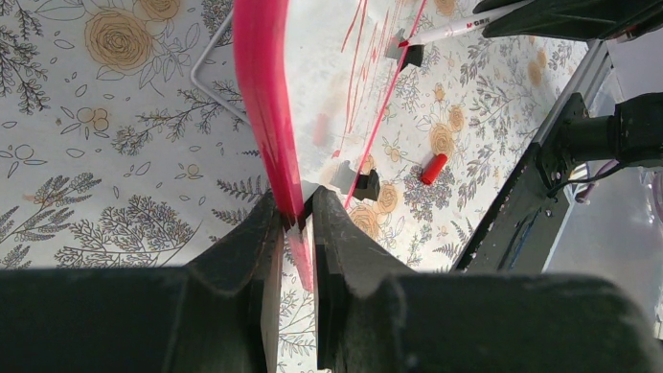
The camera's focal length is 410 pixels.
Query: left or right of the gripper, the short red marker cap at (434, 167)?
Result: Right
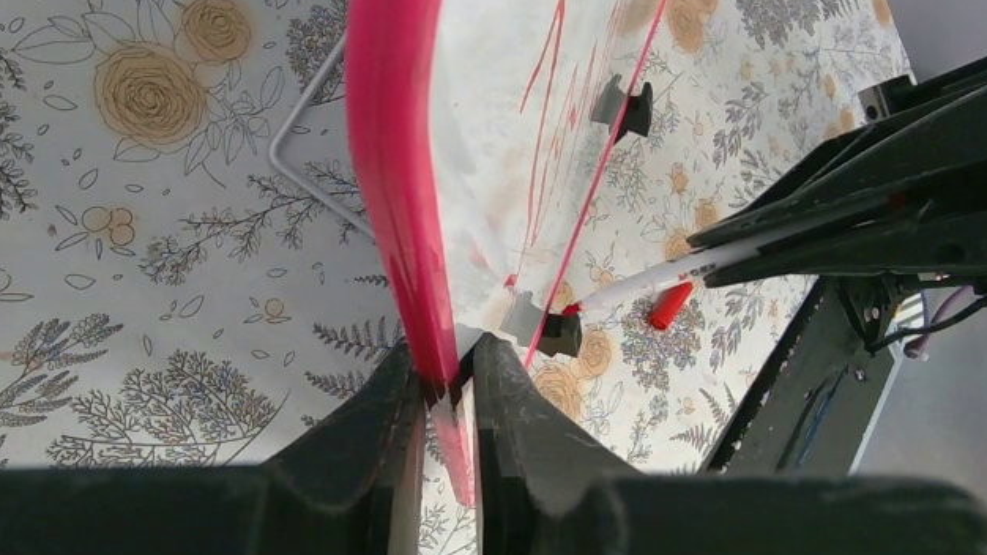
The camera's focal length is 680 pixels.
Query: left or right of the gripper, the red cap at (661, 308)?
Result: Right
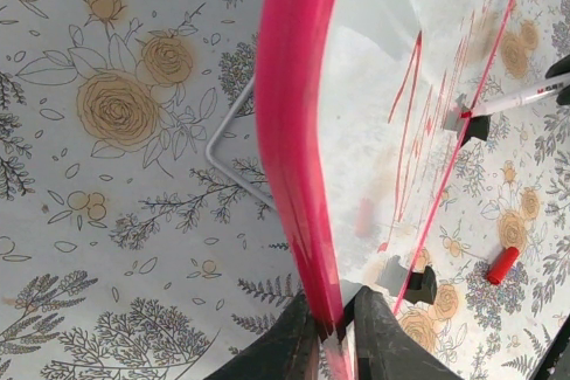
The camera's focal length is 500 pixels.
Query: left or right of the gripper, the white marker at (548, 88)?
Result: Right
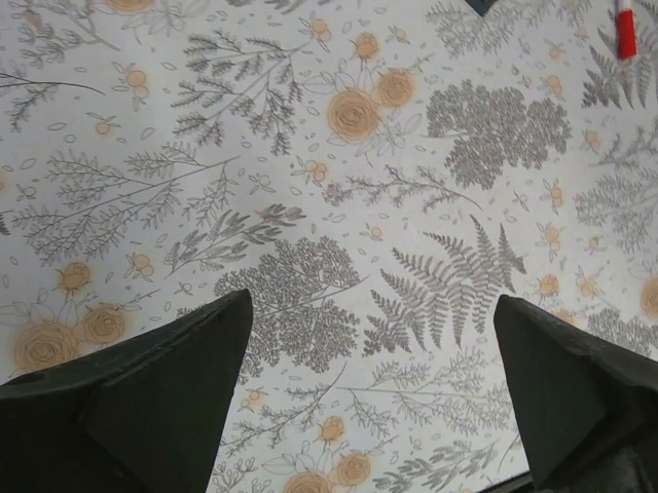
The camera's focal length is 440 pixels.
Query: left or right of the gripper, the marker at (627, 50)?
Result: Right
